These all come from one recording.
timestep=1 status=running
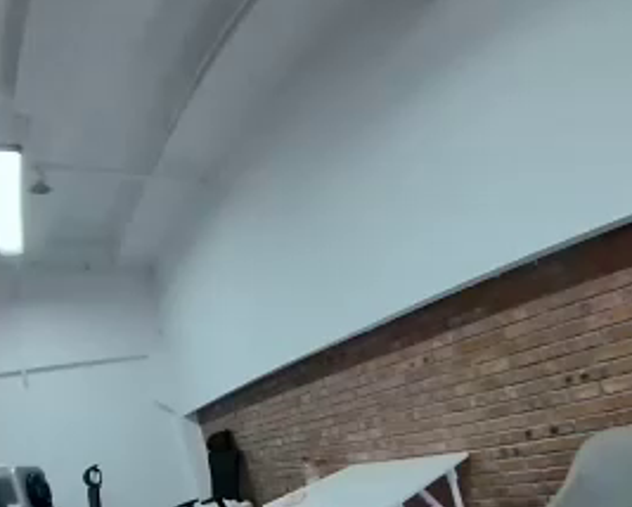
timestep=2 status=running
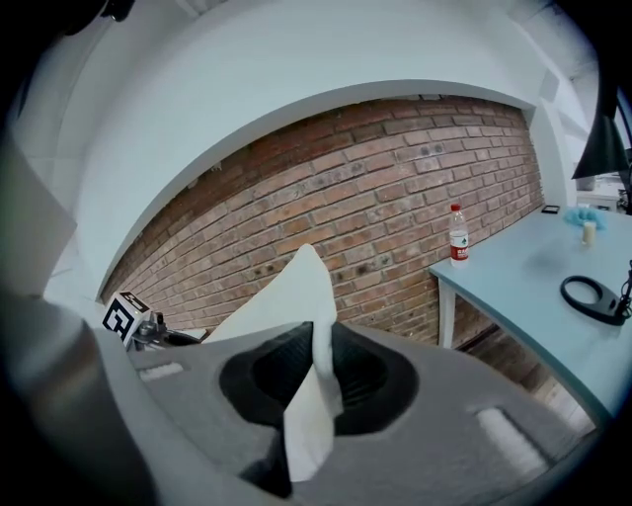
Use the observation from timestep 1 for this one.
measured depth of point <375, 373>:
5.7 ft
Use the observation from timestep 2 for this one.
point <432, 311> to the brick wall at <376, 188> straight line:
2.0 ft
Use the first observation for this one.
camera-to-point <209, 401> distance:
9.9 ft
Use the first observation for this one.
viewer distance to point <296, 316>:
6.7 ft
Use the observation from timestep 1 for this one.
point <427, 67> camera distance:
5.0 ft
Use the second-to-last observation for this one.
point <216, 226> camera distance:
9.7 ft
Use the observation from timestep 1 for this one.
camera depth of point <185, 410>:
11.5 ft
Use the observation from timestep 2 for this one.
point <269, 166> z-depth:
1.6 ft
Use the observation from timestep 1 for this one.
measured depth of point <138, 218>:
11.6 ft
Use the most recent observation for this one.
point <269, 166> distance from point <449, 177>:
2.3 ft
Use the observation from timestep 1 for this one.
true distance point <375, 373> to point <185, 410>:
8.5 ft
